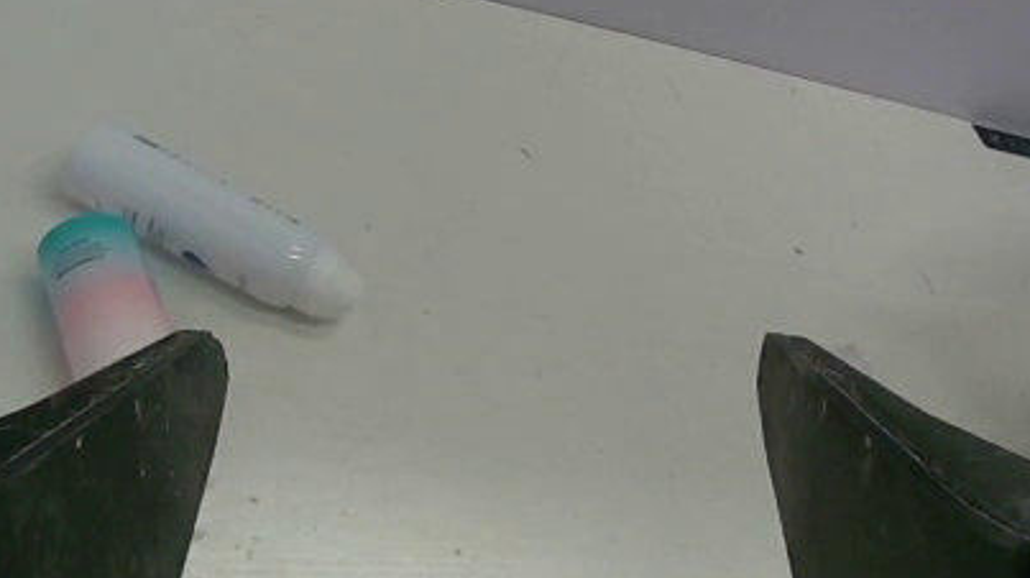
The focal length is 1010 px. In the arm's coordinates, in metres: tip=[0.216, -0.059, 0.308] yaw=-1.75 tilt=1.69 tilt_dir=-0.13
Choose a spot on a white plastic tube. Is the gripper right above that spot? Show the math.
White plastic tube: pixel (210, 221)
Spot straight below the gripper: below the image
Error right in the image ≈ -0.061 m
Error up in the image ≈ 0.267 m
Image right, in the arm's axes = (cos(yaw), sin(yaw)) = (cos(-1.75), sin(-1.75)) = (-0.178, -0.984)
Image up, in the arm's axes = (-sin(yaw), cos(yaw)) = (0.984, -0.178)
Move = error right × image right + error up × image up = -0.061 × (-0.178, -0.984) + 0.267 × (0.984, -0.178) = (0.274, 0.012) m
New position = tip + move = (0.216, -0.059) + (0.274, 0.012) = (0.490, -0.047) m
Distance to move = √(0.274² + 0.012²) = 0.274 m
Lined up (within 0.02 m)? 0.274 ≥ 0.02, so no
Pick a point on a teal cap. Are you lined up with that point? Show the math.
Teal cap: pixel (100, 297)
Spot straight below the gripper: below the image
Error right in the image ≈ -0.094 m
Error up in the image ≈ 0.203 m
Image right, in the arm's axes = (cos(yaw), sin(yaw)) = (cos(-1.75), sin(-1.75)) = (-0.178, -0.984)
Image up, in the arm's axes = (-sin(yaw), cos(yaw)) = (0.984, -0.178)
Move = error right × image right + error up × image up = -0.094 × (-0.178, -0.984) + 0.203 × (0.984, -0.178) = (0.216, 0.056) m
New position = tip + move = (0.216, -0.059) + (0.216, 0.056) = (0.432, -0.003) m
Distance to move = √(0.216² + 0.056²) = 0.223 m
Lined up (within 0.02 m)? 0.223 ≥ 0.02, so no
